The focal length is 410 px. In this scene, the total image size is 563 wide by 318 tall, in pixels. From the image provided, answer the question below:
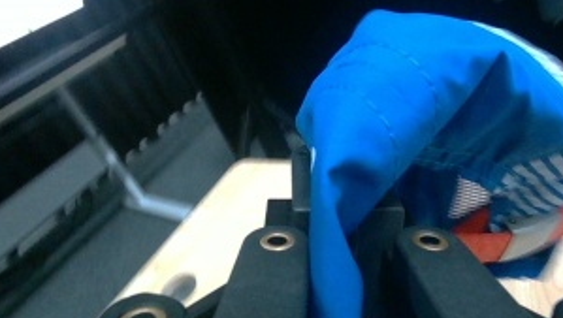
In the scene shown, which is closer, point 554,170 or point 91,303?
point 554,170

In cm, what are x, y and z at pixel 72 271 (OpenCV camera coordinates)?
(-87.6, 47.4, 172.4)

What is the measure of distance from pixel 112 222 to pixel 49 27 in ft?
2.878

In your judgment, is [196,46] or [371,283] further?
[196,46]

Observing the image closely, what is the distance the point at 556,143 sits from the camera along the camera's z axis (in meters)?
0.113

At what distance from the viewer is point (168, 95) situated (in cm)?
255.2

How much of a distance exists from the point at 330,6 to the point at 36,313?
1.562m

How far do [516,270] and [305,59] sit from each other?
1323mm

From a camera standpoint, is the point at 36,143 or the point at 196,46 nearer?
the point at 196,46

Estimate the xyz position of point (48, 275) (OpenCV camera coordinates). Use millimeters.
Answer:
(-1001, 502, 1764)

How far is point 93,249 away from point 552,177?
195.0cm

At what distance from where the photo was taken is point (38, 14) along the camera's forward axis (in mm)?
1589

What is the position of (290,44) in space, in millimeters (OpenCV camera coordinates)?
(33, -396, 1415)

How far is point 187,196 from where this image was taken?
186.2 centimetres

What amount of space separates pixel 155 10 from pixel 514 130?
4.488 ft

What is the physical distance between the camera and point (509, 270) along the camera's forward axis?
0.511 feet

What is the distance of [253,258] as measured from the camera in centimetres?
7.0

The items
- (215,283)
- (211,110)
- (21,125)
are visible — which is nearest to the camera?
(215,283)

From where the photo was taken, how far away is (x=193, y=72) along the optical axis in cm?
152.3

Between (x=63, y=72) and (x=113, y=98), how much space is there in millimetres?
1150

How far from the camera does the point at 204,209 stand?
0.627 meters

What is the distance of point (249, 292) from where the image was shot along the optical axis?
0.062 metres

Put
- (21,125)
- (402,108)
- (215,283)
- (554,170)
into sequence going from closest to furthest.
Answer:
(402,108), (554,170), (215,283), (21,125)
